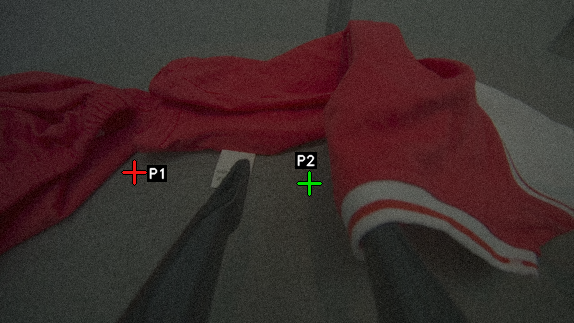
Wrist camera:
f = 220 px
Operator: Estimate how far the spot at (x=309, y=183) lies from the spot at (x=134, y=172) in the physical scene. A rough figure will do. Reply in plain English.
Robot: ~13 cm
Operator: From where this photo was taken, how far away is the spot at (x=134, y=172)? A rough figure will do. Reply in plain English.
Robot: Its depth is about 16 cm.
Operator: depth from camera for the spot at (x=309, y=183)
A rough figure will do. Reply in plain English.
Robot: I'd say 16 cm.
